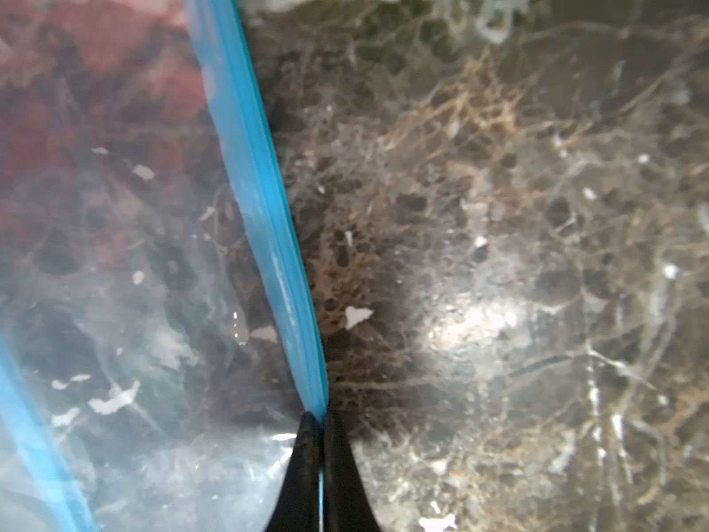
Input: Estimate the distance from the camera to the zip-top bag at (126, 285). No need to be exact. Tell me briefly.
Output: It's about 0.08 meters away.
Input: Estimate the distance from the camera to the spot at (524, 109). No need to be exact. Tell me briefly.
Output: It's about 0.08 meters away.
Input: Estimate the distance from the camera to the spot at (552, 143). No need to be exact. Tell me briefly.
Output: It's about 0.08 meters away.
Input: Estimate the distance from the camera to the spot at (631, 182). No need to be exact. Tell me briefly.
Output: It's about 0.08 meters away.
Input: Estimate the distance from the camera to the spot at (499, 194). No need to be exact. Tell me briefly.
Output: It's about 0.08 meters away.
